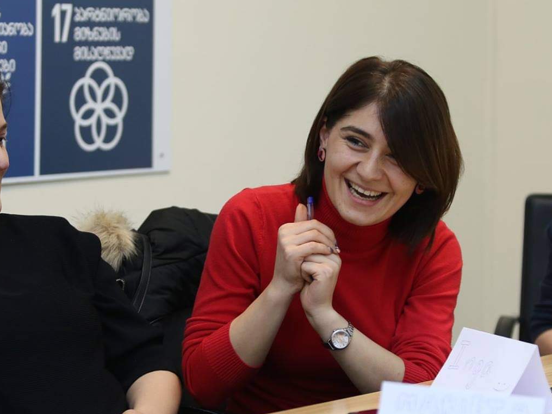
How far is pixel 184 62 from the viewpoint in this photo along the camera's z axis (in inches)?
141

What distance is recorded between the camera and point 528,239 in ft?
10.9

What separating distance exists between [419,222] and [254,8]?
1613 mm

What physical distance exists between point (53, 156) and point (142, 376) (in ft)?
3.44

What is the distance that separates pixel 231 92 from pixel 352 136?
1533mm

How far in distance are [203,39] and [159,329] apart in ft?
4.70

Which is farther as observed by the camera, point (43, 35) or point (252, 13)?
point (252, 13)

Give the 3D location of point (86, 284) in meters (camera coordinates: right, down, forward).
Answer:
(-0.34, 0.14, 2.26)

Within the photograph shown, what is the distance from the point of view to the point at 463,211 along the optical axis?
478 cm

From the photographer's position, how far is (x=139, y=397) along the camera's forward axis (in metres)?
2.25

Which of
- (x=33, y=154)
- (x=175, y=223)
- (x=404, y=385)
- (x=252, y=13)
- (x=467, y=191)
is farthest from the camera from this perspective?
(x=467, y=191)

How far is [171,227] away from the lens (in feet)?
8.65

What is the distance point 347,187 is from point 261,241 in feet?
0.61

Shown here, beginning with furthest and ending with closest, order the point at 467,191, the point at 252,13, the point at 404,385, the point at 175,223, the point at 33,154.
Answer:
1. the point at 467,191
2. the point at 252,13
3. the point at 33,154
4. the point at 175,223
5. the point at 404,385

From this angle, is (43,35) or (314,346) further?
(43,35)

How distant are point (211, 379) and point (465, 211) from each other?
2.71 m

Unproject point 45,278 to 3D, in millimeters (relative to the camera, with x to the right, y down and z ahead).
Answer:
(-402, 124, 2178)

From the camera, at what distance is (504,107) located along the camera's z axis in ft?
16.0

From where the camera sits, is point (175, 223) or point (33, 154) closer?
point (175, 223)

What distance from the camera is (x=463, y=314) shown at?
4.81m

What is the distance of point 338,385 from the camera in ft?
7.67

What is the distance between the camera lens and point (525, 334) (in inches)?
127

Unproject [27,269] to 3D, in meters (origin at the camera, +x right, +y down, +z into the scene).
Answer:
(-0.43, 0.11, 2.17)
